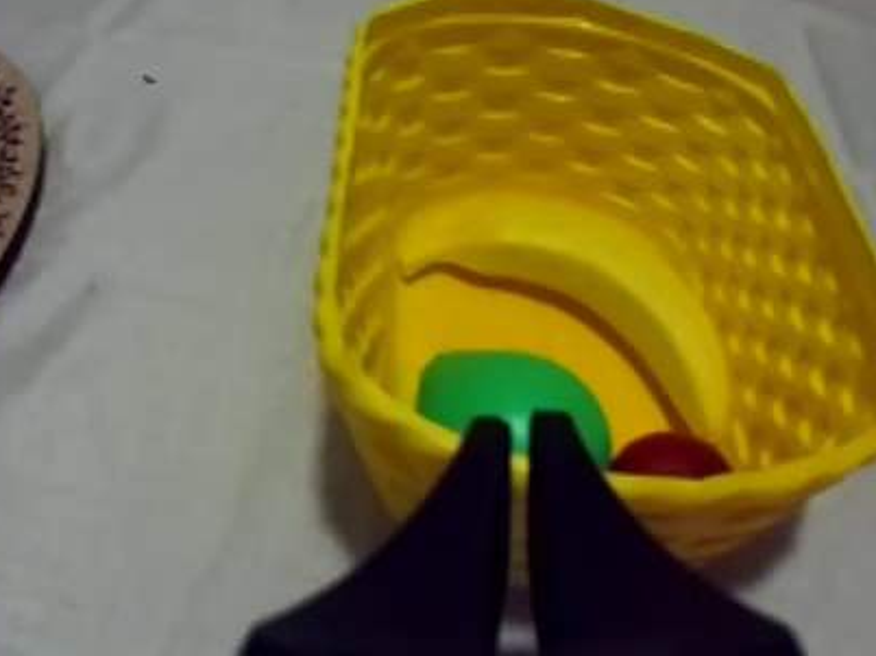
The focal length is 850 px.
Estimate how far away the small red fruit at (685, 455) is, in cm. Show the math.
Real size ≈ 3.7 cm
Edge pixels: (619, 450), (725, 458)
Size in pixels = √((725 - 619)² + (458 - 450)²) = 106 px
Depth = focal length · real size / size in pixels = 850 · 3.7 / 106 = 29.7 cm
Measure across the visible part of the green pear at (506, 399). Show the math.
Real size ≈ 6.6 cm
Edge pixels: (419, 382), (607, 419)
Size in pixels = √((607 - 419)² + (419 - 382)²) = 192 px
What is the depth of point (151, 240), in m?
0.333
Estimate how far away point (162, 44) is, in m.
0.427
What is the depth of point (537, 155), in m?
0.378
